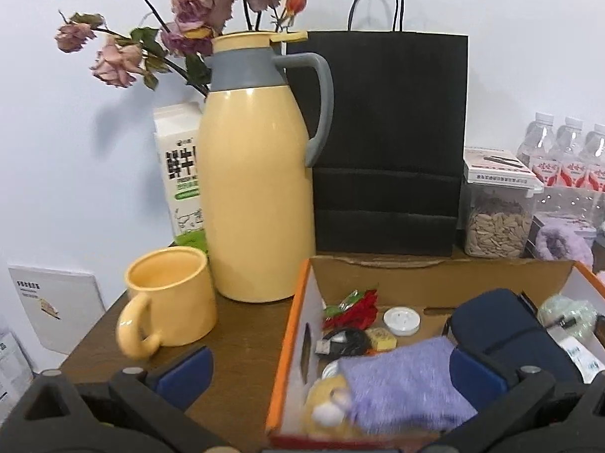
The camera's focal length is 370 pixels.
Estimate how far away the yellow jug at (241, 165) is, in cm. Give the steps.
Physical span ≈ 12.9 cm
Opposite edges: (197, 164), (310, 169)
Apparent span = √((310 - 197)² + (169 - 164)²) = 113 px
Distance from the camera = focal length × physical span / apparent span = 370 × 12.9 / 113 = 42.2 cm
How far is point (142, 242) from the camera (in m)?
0.760
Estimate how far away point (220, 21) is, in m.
0.376
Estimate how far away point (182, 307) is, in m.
0.360
